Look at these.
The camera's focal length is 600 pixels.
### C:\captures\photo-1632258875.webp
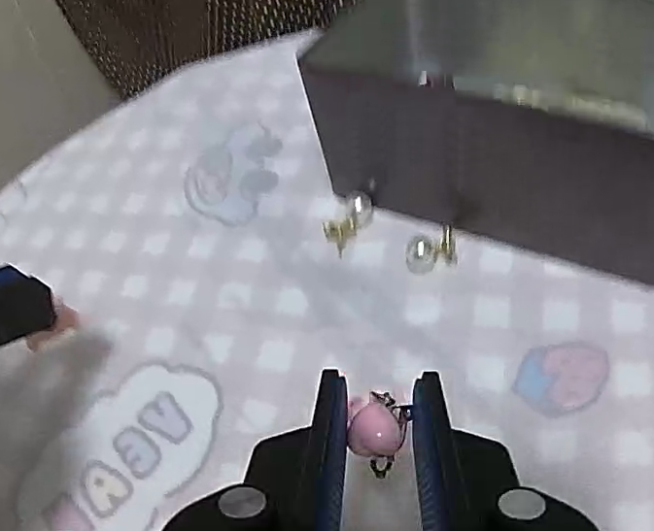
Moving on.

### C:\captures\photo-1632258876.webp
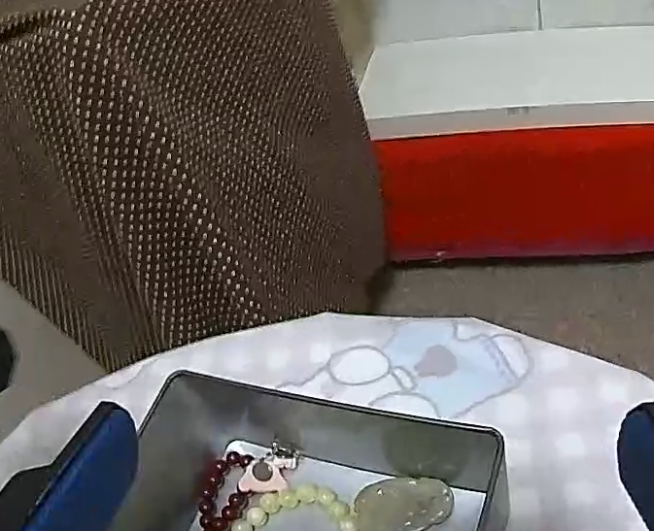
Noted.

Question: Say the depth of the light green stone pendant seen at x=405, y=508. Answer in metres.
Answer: 0.242

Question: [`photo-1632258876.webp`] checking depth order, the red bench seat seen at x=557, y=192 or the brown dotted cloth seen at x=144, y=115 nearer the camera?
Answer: brown dotted cloth

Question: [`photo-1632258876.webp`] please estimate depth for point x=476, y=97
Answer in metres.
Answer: 1.006

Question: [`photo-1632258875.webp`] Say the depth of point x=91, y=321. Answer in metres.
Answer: 0.238

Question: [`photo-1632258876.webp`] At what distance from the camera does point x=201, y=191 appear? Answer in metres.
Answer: 0.614

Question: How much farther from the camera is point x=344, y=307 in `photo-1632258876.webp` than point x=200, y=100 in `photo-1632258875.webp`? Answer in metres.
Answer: 0.623

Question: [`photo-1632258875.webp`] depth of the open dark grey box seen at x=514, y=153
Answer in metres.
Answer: 0.181

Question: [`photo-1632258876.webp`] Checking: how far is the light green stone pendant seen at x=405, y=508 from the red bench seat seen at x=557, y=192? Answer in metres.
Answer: 0.882

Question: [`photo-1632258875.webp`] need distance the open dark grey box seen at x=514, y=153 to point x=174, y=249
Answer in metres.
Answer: 0.148

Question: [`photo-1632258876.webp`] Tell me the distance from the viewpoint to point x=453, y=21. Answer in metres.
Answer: 1.170

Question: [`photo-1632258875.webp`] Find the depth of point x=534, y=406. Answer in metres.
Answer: 0.175

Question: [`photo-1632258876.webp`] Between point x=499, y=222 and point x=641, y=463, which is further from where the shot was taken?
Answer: point x=499, y=222

